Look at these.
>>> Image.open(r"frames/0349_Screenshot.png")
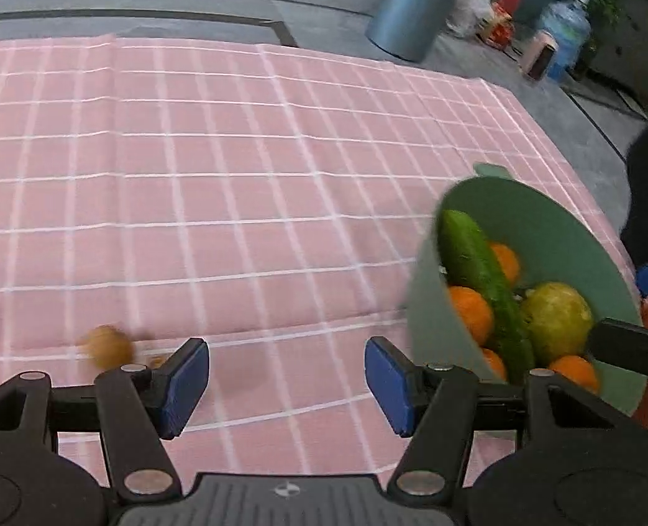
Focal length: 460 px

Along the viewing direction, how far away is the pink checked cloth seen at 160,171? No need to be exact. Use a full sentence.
Measured from the camera, the pink checked cloth seen at 160,171 is 33 cm away.

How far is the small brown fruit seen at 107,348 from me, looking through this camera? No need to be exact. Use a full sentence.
The small brown fruit seen at 107,348 sits 22 cm from the camera.

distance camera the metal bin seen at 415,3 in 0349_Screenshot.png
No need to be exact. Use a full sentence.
The camera's distance to the metal bin seen at 415,3 in 0349_Screenshot.png comes out to 136 cm.

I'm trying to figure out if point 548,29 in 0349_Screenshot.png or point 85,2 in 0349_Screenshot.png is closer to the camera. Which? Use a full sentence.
The nearer to the camera, of point 548,29 in 0349_Screenshot.png and point 85,2 in 0349_Screenshot.png, is point 85,2 in 0349_Screenshot.png.

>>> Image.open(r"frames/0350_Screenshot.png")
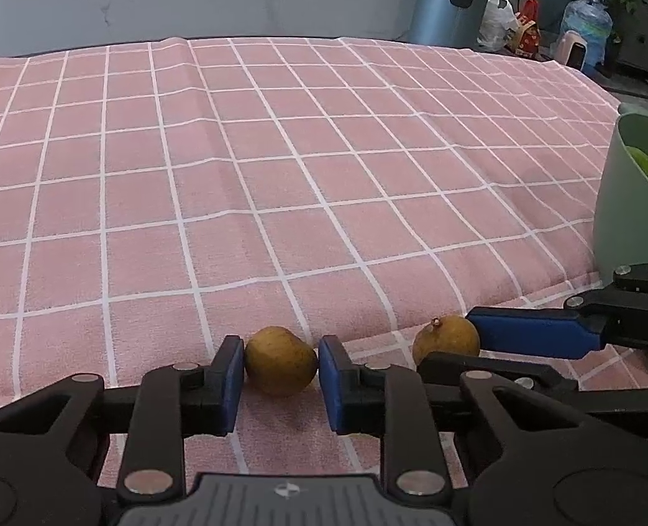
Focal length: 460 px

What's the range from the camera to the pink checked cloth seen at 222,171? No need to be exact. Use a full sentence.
Along the camera's viewing axis, the pink checked cloth seen at 222,171 is 26 cm out.

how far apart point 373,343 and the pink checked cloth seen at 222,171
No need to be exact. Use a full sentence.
distance from point 373,343 to the pink checked cloth seen at 222,171 is roughly 13 cm

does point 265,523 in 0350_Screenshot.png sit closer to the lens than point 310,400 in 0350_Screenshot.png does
Yep.

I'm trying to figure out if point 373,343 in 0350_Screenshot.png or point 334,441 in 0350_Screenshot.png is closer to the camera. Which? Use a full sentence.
Of point 373,343 in 0350_Screenshot.png and point 334,441 in 0350_Screenshot.png, the shallower in depth is point 334,441 in 0350_Screenshot.png.

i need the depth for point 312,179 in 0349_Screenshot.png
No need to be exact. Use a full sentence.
Measured from the camera, point 312,179 in 0349_Screenshot.png is 38 cm away.

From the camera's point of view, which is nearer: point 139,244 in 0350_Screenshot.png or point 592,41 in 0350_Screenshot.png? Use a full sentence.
Measured from the camera, the closer of point 139,244 in 0350_Screenshot.png and point 592,41 in 0350_Screenshot.png is point 139,244 in 0350_Screenshot.png.

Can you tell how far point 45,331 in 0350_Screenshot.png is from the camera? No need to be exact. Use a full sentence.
From the lens, point 45,331 in 0350_Screenshot.png is about 16 cm away.

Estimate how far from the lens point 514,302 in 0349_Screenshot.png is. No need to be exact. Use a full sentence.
The scene depth at point 514,302 in 0349_Screenshot.png is 29 cm.

